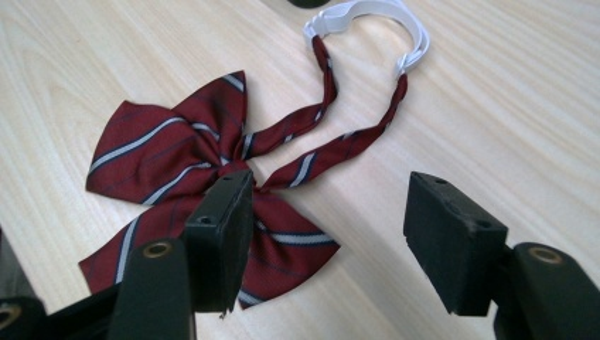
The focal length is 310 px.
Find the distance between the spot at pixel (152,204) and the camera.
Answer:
16.8 centimeters
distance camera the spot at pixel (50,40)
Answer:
22.0 centimeters
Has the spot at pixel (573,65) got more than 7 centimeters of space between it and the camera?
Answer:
yes
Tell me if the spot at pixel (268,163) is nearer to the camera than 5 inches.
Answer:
no
